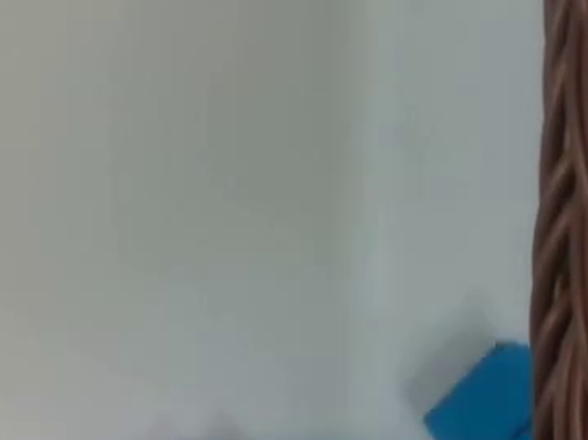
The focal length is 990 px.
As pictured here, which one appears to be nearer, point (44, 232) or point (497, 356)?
point (44, 232)

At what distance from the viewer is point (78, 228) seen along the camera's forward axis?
12.99 inches

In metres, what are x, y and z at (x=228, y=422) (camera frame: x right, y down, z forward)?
(-0.024, 0.073, 0.355)

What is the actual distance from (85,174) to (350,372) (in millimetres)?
125

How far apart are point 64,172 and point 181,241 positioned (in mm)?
46

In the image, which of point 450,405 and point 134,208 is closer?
point 134,208

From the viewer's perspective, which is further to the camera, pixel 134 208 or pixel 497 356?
pixel 497 356

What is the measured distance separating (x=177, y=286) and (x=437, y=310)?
10.9cm

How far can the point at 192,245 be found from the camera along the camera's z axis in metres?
0.348

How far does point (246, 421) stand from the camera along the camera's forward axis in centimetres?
35.8

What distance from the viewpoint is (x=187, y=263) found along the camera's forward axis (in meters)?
0.347

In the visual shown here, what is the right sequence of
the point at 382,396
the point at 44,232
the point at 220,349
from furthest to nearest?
the point at 382,396
the point at 220,349
the point at 44,232

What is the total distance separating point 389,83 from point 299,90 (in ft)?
0.125

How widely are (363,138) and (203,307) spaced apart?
89 millimetres

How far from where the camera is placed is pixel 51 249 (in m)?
0.326

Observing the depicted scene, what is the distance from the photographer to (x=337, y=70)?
14.65 inches

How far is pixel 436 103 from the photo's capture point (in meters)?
0.391

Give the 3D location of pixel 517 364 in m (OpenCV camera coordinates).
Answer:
(0.089, 0.057, 0.392)

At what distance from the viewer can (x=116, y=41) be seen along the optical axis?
335mm

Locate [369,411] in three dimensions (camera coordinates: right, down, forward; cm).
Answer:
(2.9, 7.4, 38.0)

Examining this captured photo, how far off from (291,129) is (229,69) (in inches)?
1.23

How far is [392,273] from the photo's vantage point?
38.4 centimetres

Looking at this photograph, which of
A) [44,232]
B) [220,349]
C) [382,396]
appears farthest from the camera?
[382,396]
